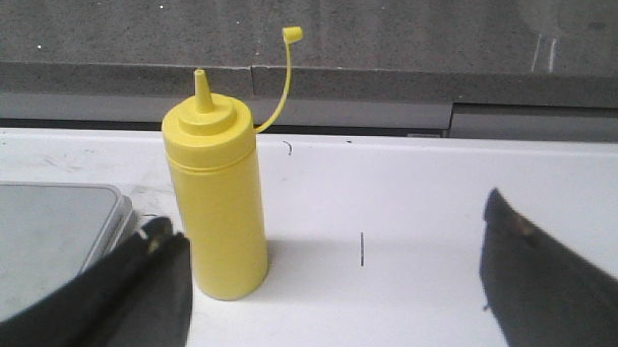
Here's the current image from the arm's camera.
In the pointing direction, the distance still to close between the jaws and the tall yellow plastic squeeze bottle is 200mm.
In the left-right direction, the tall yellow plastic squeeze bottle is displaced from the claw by 78mm left.
